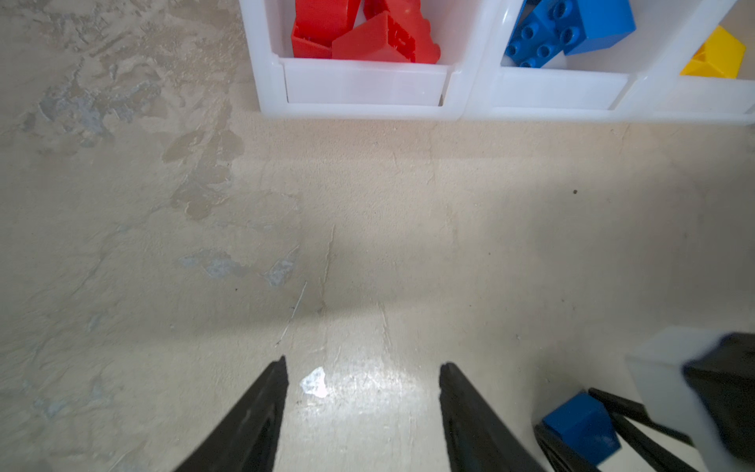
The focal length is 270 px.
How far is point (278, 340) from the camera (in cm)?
16.9
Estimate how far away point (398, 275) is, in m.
0.182
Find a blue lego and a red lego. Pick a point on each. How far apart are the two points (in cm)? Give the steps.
Blue lego: at (578, 421), depth ≈ 17.7 cm
Red lego: at (378, 40), depth ≈ 13.3 cm
Gap in the image plane ≈ 25.0 cm
Depth gap = 17.7 - 13.3 = 4.4 cm
Straight-line distance = √(gap in the image plane² + depth gap²) = √(25.0² + 4.4²) = 25.4 cm
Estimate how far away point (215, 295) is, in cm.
16.5
